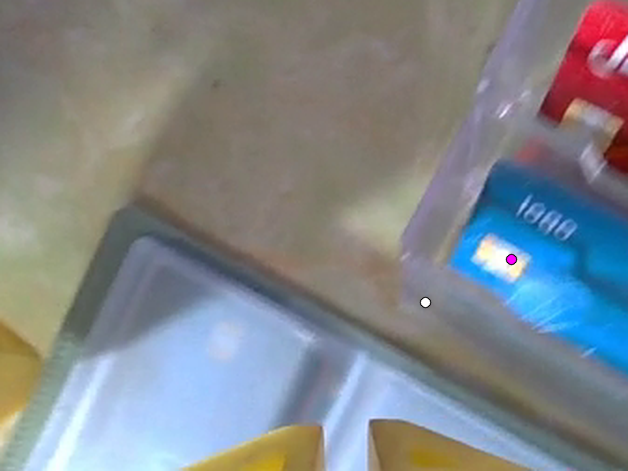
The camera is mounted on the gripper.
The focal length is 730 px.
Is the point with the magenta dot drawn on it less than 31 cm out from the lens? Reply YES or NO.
YES
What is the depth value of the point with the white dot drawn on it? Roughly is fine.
Looks like 19 cm.
